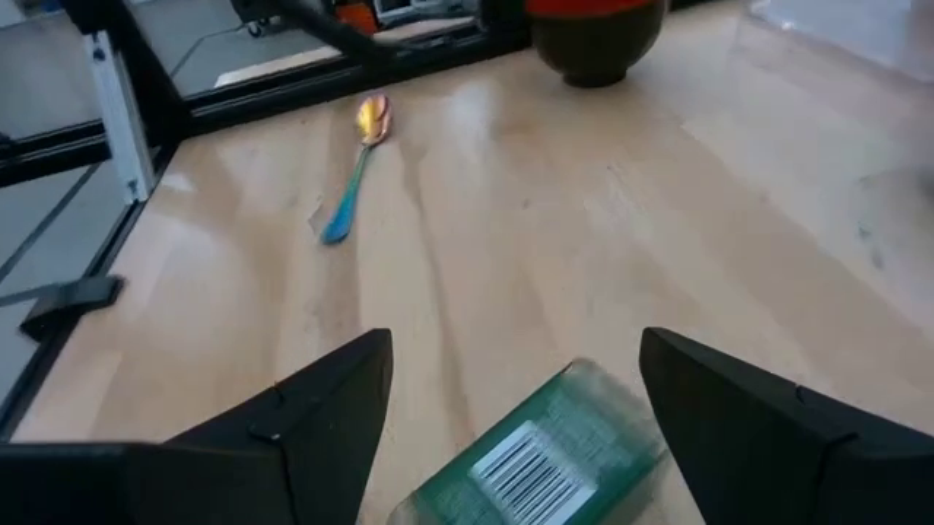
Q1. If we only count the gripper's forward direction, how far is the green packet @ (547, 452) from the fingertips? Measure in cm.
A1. 1.5cm

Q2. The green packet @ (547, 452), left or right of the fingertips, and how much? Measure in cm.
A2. 1.3cm to the right

